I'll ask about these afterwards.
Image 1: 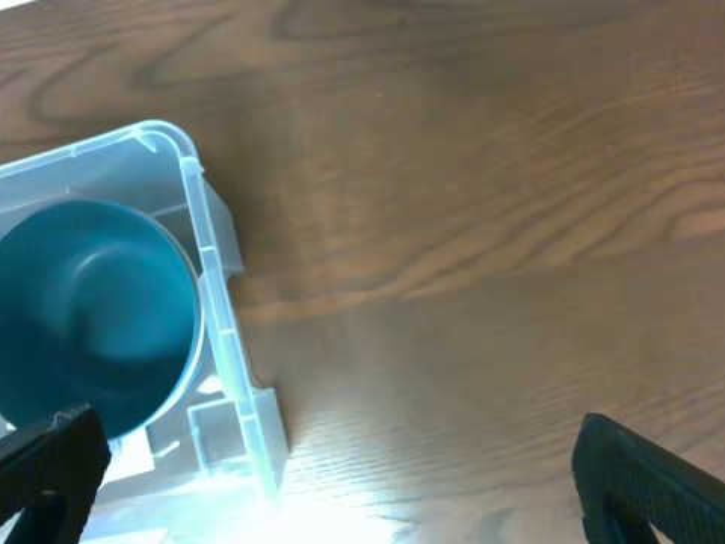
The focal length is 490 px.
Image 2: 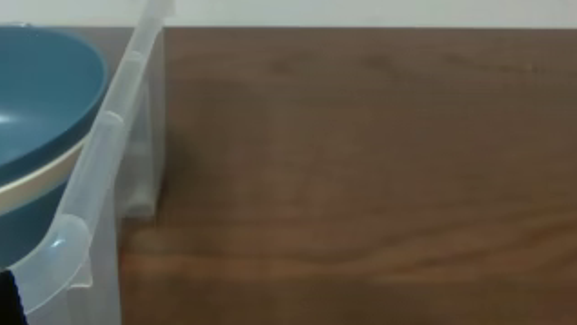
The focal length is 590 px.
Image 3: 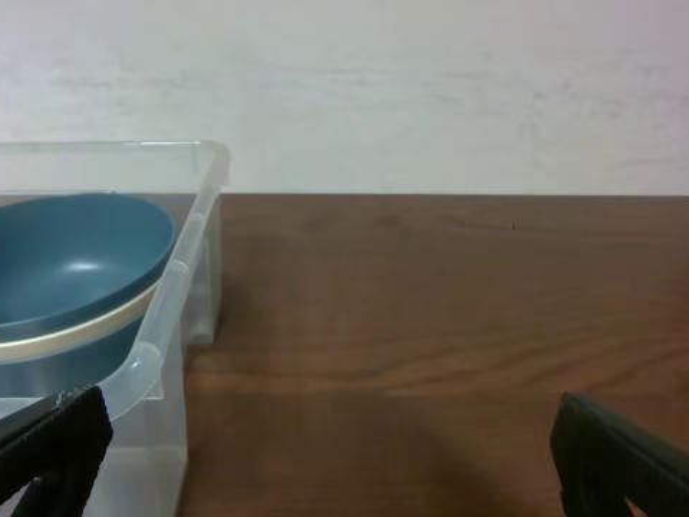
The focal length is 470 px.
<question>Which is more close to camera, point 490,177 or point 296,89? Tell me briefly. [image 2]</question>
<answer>Out of point 490,177 and point 296,89, closest to the camera is point 490,177.</answer>
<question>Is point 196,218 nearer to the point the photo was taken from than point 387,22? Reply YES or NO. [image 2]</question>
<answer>YES.</answer>
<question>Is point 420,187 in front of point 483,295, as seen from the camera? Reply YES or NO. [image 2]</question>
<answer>NO.</answer>
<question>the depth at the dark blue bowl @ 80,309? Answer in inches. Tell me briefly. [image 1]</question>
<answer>Along the camera's viewing axis, the dark blue bowl @ 80,309 is 15.1 inches out.</answer>
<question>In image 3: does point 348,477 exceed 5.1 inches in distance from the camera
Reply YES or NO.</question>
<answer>YES.</answer>
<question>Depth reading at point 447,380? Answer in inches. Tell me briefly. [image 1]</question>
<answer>Point 447,380 lies at roughly 16.0 inches from the camera.</answer>
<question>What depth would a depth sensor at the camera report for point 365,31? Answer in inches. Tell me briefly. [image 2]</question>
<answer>The range from the camera to point 365,31 is 23.8 inches.</answer>
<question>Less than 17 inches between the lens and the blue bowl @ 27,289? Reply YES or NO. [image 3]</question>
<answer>YES.</answer>
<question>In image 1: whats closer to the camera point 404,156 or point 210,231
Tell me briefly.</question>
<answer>Comparing point 404,156 and point 210,231, the smaller distance from the camera belongs to point 210,231.</answer>
